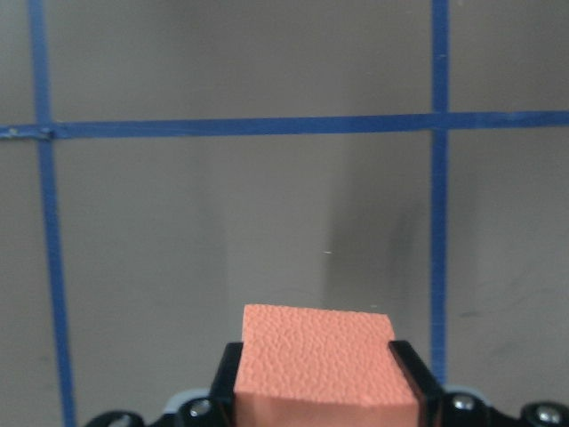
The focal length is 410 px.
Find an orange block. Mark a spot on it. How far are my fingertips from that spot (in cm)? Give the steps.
Where the fingertips would meet: pixel (316, 363), depth ≈ 16.0 cm
Orange block: pixel (318, 368), depth ≈ 13.0 cm
Ahead = object depth − fingertip depth = 13.0 − 16.0 = -3.0 cm
Right of the fingertips ≈ -0.2 cm
Down from the fingertips ≈ -0.9 cm
Straight-line distance = √(ahead² + right² + down²) = √((-3.0)² + (-0.2)² + (-0.9)²) = 3.1 cm
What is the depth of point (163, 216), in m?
0.261
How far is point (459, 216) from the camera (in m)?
0.252
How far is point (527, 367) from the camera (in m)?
0.260
